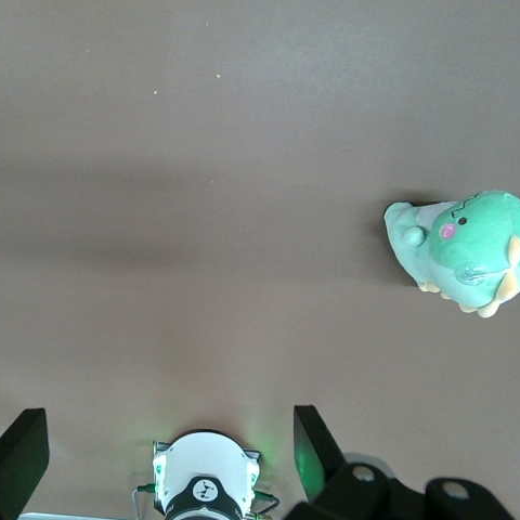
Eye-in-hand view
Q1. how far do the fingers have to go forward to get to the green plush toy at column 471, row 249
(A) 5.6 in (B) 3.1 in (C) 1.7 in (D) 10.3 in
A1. (D) 10.3 in

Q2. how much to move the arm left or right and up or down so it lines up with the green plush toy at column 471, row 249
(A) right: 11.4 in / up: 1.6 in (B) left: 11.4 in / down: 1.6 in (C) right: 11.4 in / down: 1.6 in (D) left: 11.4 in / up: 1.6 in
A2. (A) right: 11.4 in / up: 1.6 in

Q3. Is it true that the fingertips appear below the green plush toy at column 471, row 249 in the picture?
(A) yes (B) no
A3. (A) yes

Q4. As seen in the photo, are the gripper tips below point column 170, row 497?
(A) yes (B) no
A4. (B) no

